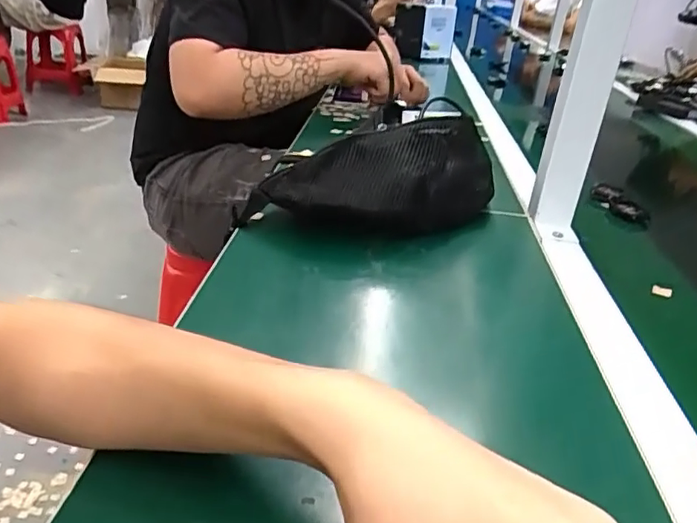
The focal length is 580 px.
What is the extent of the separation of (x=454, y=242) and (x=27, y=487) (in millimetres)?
1039

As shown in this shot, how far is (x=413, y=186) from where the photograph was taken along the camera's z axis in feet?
1.777

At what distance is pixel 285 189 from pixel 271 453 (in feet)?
1.102

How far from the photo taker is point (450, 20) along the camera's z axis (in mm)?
1508

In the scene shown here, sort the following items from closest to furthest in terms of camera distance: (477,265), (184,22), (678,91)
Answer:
(477,265)
(184,22)
(678,91)

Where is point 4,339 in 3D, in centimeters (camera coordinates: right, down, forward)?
(-18.3, 4.2, 30.9)

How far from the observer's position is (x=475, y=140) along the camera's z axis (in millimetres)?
625

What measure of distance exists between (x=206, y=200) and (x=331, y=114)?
0.895 feet

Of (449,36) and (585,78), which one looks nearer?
(585,78)

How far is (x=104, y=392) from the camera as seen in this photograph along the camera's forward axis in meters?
0.281

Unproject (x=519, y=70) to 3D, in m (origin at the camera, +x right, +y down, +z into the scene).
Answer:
(0.781, -0.873, 2.662)

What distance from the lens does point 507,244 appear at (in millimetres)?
594

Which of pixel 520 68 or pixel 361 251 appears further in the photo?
pixel 520 68

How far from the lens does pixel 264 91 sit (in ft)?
2.972

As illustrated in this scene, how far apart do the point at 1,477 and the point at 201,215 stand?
676 mm

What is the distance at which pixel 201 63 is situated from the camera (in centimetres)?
88.1

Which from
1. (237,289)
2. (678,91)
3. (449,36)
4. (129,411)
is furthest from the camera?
(449,36)

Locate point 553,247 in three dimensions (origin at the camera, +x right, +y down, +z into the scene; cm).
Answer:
(20.8, -1.5, 59.1)

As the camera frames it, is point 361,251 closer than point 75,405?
No

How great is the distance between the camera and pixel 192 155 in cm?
104.0

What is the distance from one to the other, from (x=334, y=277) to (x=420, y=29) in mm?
1183

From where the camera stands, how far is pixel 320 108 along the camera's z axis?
3.479 feet

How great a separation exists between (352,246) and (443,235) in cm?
10.1
